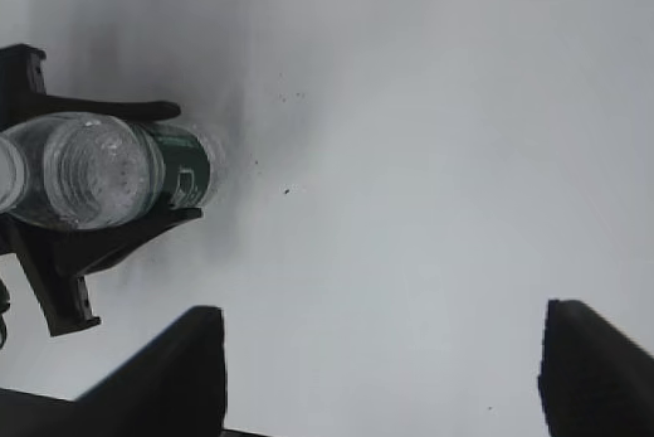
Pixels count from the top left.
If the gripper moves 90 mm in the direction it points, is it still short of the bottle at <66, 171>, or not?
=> Yes
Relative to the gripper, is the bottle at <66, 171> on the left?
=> Yes
